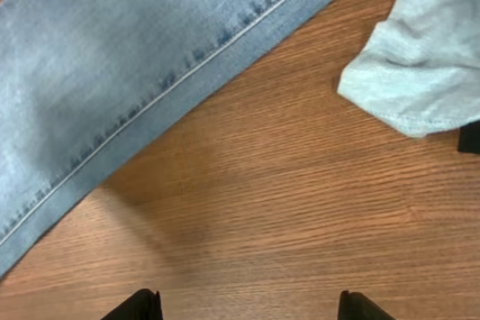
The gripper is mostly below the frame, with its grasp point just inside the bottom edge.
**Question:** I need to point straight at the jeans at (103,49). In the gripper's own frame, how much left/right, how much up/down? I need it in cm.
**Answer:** The gripper should go 11.4 centimetres left and 4.2 centimetres up.

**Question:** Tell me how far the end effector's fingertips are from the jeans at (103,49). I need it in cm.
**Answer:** Looks like 25.3 centimetres.

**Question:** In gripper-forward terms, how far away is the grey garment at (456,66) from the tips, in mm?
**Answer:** Still 134 millimetres.

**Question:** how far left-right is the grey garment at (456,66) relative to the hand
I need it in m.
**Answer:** I'd say 0.113 metres right.

